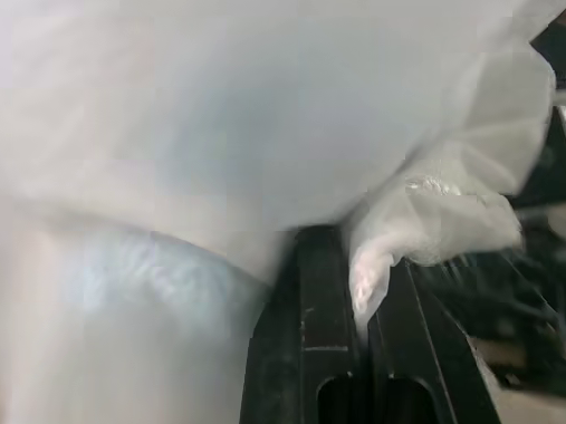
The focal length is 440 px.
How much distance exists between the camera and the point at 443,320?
6.4 cm

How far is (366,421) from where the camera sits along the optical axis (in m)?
0.062

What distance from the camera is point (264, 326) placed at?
0.067 metres

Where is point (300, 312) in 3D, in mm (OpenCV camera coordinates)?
(3, 15, 65)

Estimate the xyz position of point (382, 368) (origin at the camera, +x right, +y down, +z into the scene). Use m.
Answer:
(0.013, 0.021, 0.057)

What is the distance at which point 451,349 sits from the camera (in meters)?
0.061

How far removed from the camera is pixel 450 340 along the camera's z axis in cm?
6.2

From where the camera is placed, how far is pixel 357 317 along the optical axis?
0.213 feet

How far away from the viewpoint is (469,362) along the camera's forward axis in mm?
61

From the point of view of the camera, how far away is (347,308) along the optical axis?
0.066 m

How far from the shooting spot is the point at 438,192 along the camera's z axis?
0.084 m

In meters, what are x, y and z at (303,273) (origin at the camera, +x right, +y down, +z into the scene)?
(0.003, 0.010, 0.070)

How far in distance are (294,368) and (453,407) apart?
0.83 inches
